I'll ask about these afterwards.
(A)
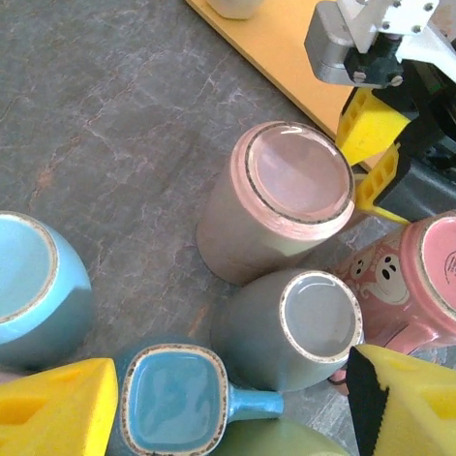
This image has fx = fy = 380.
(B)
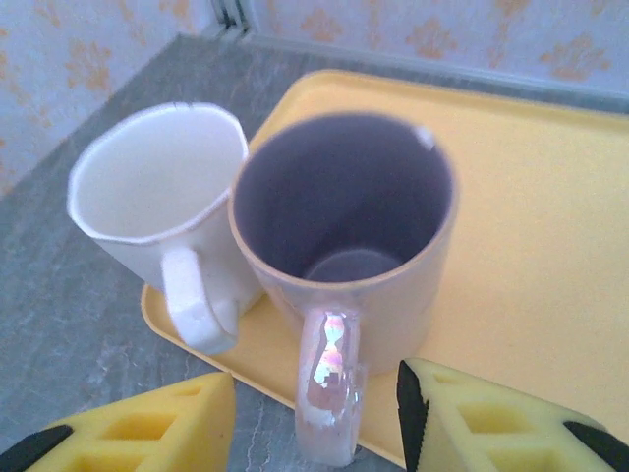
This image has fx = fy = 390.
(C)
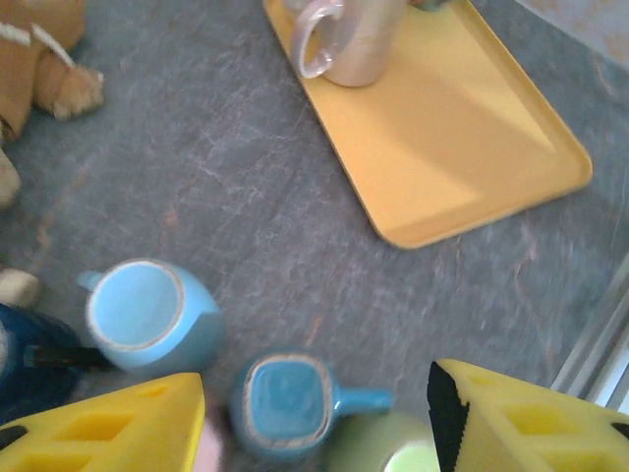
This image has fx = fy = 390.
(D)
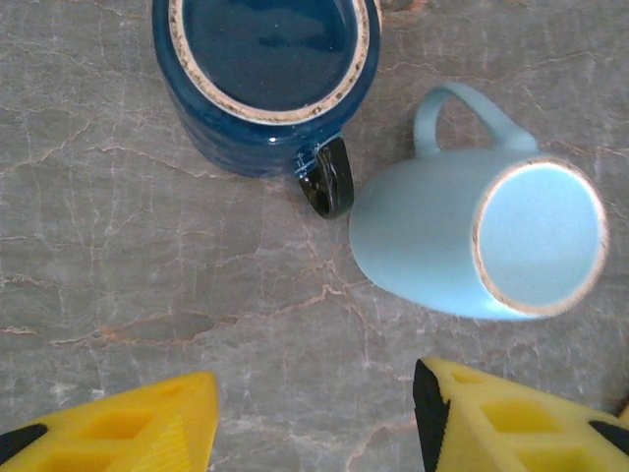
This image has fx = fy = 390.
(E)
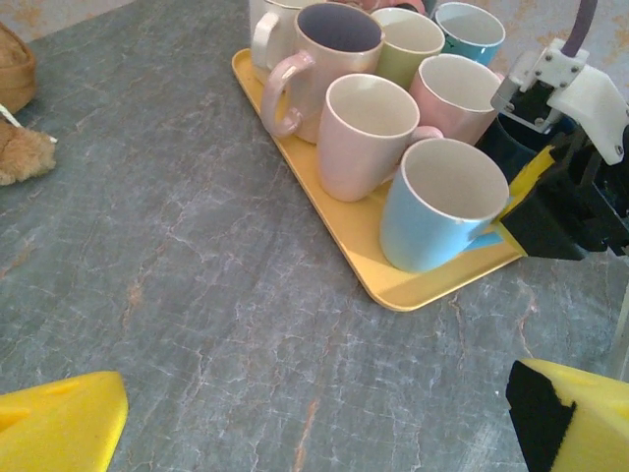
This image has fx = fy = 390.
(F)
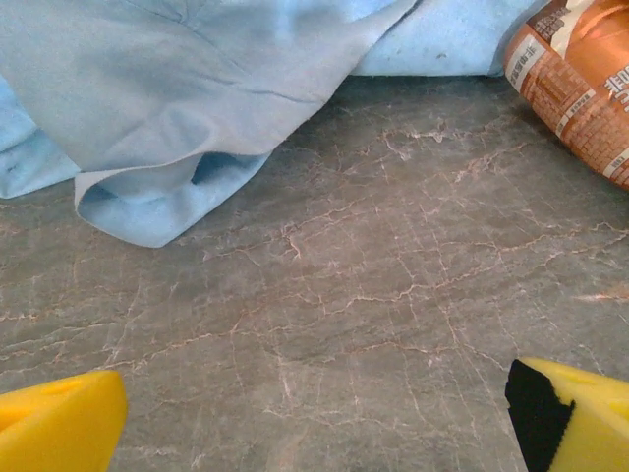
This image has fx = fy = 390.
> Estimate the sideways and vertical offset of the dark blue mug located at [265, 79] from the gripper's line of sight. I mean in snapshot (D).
Roughly 1.8 centimetres to the left and 6.3 centimetres up.
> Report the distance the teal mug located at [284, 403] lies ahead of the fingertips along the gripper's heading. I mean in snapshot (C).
I'd say 8.6 centimetres.
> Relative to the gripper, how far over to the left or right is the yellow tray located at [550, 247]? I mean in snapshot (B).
Estimate: 14.7 centimetres to the right.
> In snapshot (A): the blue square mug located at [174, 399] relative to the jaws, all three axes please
2.6 centimetres to the left, 7.8 centimetres down and 5.3 centimetres forward to get there.
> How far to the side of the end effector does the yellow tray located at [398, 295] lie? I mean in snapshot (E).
7.5 centimetres to the right.
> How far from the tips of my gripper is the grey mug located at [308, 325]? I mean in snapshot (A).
Approximately 12.8 centimetres.
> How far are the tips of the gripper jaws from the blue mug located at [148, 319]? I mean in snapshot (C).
About 16.8 centimetres straight-line.
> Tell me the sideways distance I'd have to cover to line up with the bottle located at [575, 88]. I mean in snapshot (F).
Roughly 12.1 centimetres to the right for the bottle located at [575, 88].
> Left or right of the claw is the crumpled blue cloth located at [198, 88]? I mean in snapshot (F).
Easy: left.
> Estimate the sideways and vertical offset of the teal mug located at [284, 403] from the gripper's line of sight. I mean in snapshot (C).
Go 1.7 centimetres to the left and 10.8 centimetres down.
